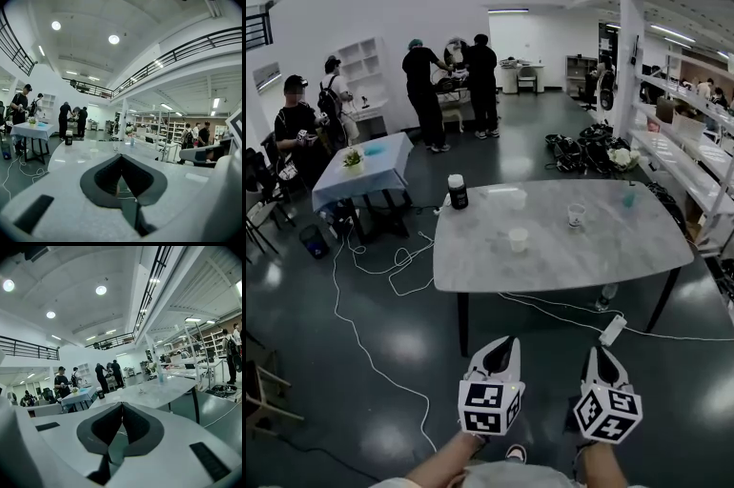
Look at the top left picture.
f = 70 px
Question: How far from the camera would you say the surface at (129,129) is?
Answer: Around 3.5 feet.

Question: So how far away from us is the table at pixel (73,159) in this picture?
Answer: Somewhere near 1.5 feet.

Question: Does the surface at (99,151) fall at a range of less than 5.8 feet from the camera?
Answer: Yes

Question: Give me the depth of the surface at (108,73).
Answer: That's 20.8 feet.

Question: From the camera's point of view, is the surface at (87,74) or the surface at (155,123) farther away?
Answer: The surface at (87,74) is the more distant one.

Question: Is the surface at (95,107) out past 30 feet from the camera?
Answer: No

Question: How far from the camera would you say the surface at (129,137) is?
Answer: Depth: 12.9 feet.

